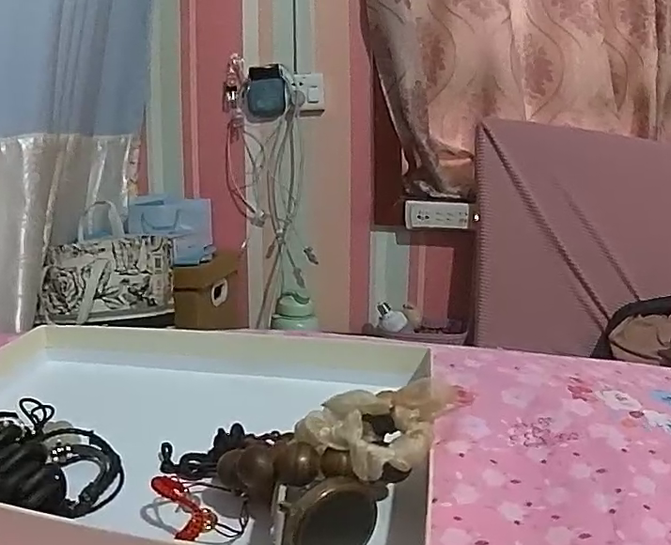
<question>Which object lies further away from the lens, pixel (x=214, y=141) or pixel (x=101, y=292)? Reply in plain English.</question>
<answer>Probably pixel (x=214, y=141).</answer>
<question>Which object lies further away from the lens, pixel (x=64, y=49) or pixel (x=608, y=238)? Reply in plain English.</question>
<answer>Probably pixel (x=608, y=238).</answer>
<question>Which object lies further away from the lens, pixel (x=72, y=200) or pixel (x=307, y=474)? Reply in plain English.</question>
<answer>Probably pixel (x=72, y=200).</answer>
<question>In this picture, how far from the camera is pixel (x=619, y=251)? Reply in plain English.</question>
<answer>1176 millimetres.</answer>
<question>Find the real distance, not the image one, between pixel (x=619, y=251) and pixel (x=72, y=200). Reply in plain English.</question>
<answer>I get 1137 millimetres.</answer>
<question>Roughly how far is pixel (x=214, y=141) from pixel (x=101, y=292) in the actual scene? Reply in plain English.</question>
<answer>Roughly 534 millimetres.</answer>
